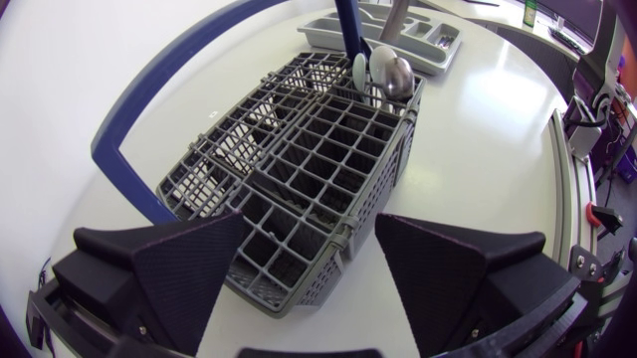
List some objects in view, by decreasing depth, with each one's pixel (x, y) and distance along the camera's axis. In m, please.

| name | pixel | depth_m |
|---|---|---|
| gray cutlery tray | [430, 46] | 0.375 |
| metal spoon | [398, 83] | 0.159 |

